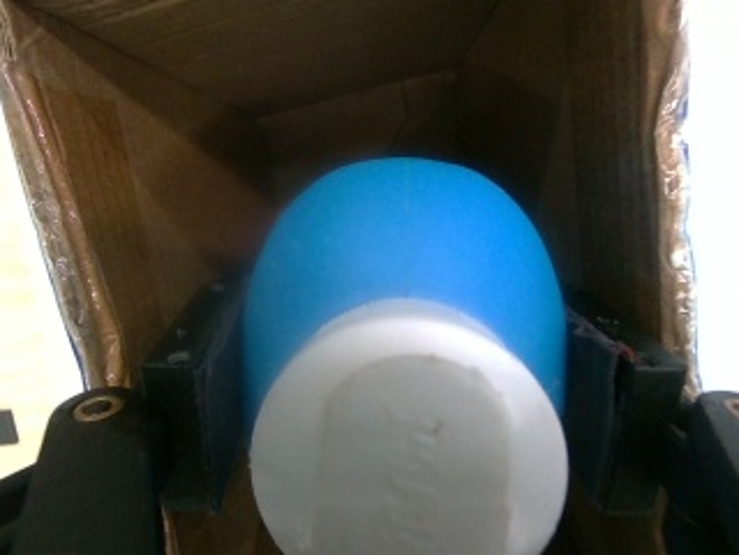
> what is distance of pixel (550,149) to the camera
11.7 centimetres
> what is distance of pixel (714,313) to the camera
24.2 centimetres
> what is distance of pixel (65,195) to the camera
8.0 centimetres
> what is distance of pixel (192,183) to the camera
13.8 centimetres
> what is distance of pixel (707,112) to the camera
22.9 centimetres
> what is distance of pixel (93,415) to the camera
6.4 centimetres
